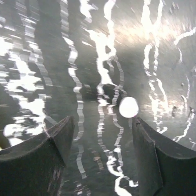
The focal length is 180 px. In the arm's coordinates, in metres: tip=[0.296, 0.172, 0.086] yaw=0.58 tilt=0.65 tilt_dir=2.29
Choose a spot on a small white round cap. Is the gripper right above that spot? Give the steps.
Small white round cap: at (128, 107)
Going straight down, the gripper lands at: (110, 99)
Error right in the picture ≈ 0.022 m
Error up in the picture ≈ -0.003 m
Picture right, in the arm's axes = (cos(yaw), sin(yaw)) = (cos(0.58), sin(0.58)) = (0.836, 0.548)
Picture up, in the arm's axes = (-sin(yaw), cos(yaw)) = (-0.548, 0.836)
Move = error right × picture right + error up × picture up = 0.022 × (0.836, 0.548) + (-0.003) × (-0.548, 0.836) = (0.020, 0.010) m
Target = tip + move = (0.296, 0.172) + (0.020, 0.010) = (0.316, 0.182) m
Distance to move = √(0.020² + 0.010²) = 0.022 m
Lined up (within 0.02 m)? 0.022 ≥ 0.02, so no
